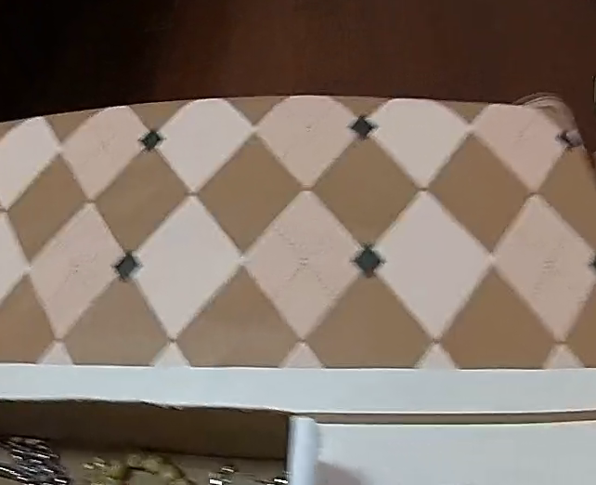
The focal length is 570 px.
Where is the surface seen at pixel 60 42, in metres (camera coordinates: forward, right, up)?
(1.133, -0.505, 0.460)

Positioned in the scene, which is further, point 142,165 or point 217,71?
point 217,71

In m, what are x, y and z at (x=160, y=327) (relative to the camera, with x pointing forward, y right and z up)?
(0.264, -0.065, -0.039)

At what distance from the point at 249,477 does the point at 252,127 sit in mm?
191

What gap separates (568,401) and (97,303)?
0.756 ft

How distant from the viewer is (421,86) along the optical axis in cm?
96.2

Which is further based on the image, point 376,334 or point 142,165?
point 142,165

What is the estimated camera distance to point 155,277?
0.279 meters

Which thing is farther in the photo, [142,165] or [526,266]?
[142,165]

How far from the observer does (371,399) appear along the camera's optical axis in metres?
0.238

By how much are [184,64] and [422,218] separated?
870 mm

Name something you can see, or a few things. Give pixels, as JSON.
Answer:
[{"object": "silver chain", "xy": [19, 460]}]

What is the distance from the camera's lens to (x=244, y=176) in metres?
0.305

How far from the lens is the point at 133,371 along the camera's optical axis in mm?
254

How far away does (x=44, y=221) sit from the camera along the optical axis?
0.305 meters

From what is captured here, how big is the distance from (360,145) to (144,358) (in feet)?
0.522

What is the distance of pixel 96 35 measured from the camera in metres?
1.128

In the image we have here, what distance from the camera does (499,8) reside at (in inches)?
42.30
